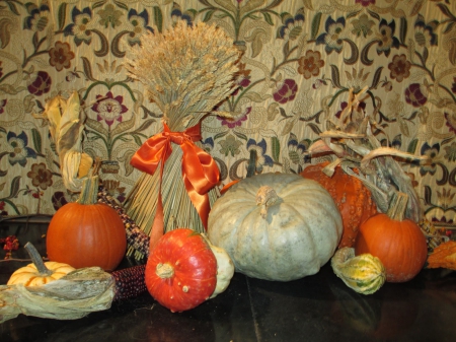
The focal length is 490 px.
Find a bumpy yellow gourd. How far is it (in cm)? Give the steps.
Position in the image: (39, 270)
Opposite edges: (11, 275), (71, 266)
Apparent size = sqrt((71 - 11)^2 + (275 - 266)^2) = 61 px
True size: about 12.1 cm
Depth = focal length * true size / apparent size = 490 * 12.1 / 61 = 97.2 cm
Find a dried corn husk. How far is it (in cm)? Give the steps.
Position in the image: (369, 158)
Opposite edges: (340, 115), (421, 218)
Apparent size = sqrt((421 - 340)^2 + (218 - 115)^2) = 131 px
True size: about 32.4 cm
Depth = focal length * true size / apparent size = 490 * 32.4 / 131 = 121.2 cm
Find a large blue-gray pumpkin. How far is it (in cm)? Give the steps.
Position in the image: (276, 226)
Opposite edges: (209, 221), (342, 230)
Apparent size = sqrt((342 - 209)^2 + (230 - 221)^2) = 133 px
True size: about 29.9 cm
Depth = focal length * true size / apparent size = 490 * 29.9 / 133 = 110.2 cm
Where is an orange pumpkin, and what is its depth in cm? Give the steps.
Position in the image: (86, 232)
Opposite edges: (83, 185), (105, 270)
Apparent size = sqrt((105 - 83)^2 + (270 - 185)^2) = 88 px
True size: about 19.9 cm
Depth = focal length * true size / apparent size = 490 * 19.9 / 88 = 110.8 cm
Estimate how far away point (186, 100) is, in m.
1.204
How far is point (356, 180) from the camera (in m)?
1.273
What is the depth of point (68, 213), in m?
1.118
